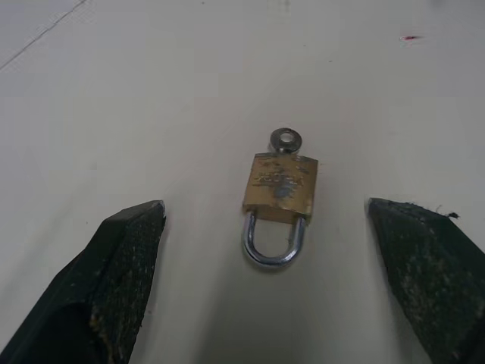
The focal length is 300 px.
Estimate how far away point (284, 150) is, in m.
0.11
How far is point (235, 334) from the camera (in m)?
0.09
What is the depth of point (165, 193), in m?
0.12
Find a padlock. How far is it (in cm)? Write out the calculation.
Location: (280, 189)
Edge pixels: (245, 190), (312, 205)
Size in the image = √((312 - 245)² + (205 - 190)²) = 69 px
Actual size ≈ 2.3 cm
Depth = focal length × actual size / size in the image = 300 × 2.3 / 69 = 10.0 cm
